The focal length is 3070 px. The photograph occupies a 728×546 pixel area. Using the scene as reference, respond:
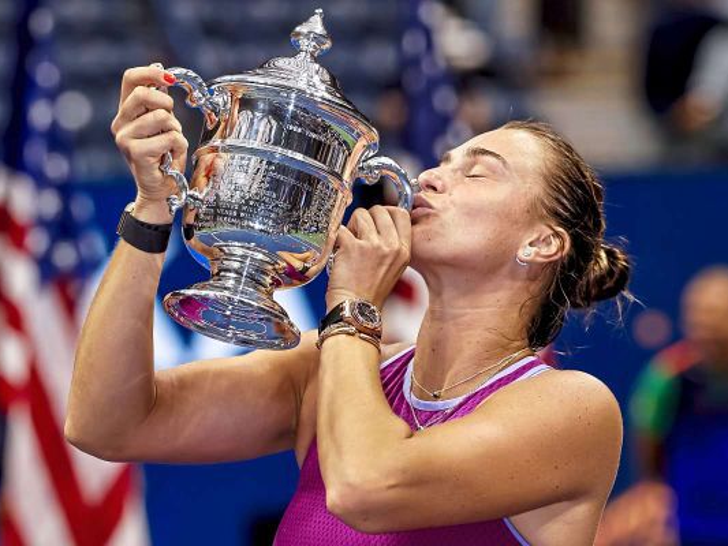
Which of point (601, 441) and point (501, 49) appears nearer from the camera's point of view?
point (601, 441)

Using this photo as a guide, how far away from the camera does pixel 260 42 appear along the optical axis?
47.8 ft

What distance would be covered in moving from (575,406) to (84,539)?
14.4 ft

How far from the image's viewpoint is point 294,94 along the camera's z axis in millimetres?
4137

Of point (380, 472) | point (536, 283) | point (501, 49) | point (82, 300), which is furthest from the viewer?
point (501, 49)

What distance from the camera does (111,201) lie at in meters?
9.91

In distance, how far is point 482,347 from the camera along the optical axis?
460 cm

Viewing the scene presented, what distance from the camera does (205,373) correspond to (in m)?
4.67

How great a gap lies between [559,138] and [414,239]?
0.44m

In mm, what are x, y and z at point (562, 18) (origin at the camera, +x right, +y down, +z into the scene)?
(1096, -1410, 17001)

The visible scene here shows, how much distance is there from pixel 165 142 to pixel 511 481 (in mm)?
650

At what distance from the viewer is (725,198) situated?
10361mm

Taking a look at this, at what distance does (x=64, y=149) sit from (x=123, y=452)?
4.89m

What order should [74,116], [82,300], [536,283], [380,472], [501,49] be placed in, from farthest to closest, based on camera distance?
[501,49] > [74,116] > [82,300] > [536,283] > [380,472]

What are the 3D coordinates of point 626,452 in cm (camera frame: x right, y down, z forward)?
(88, 60, 1032)

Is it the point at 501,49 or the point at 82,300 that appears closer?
the point at 82,300

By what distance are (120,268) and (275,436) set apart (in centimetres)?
53

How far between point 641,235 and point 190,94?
6.24 meters

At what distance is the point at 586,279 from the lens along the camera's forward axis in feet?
15.5

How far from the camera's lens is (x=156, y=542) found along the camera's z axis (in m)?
9.86

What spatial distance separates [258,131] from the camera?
414 cm

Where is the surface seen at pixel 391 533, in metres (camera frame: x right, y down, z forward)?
(0.04, 0.35, 4.16)

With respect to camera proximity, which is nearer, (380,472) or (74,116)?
(380,472)
